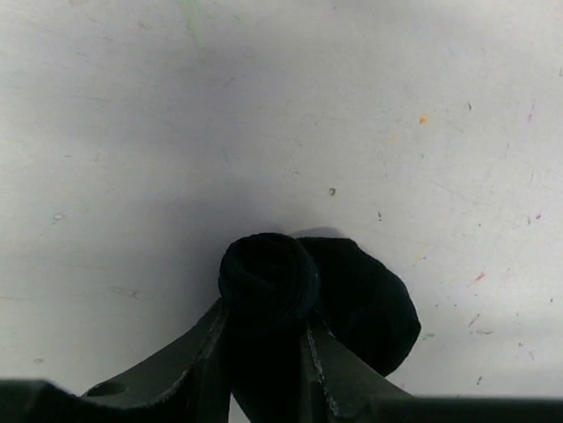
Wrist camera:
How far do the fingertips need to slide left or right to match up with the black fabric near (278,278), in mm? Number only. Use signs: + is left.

-4

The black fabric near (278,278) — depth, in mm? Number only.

140

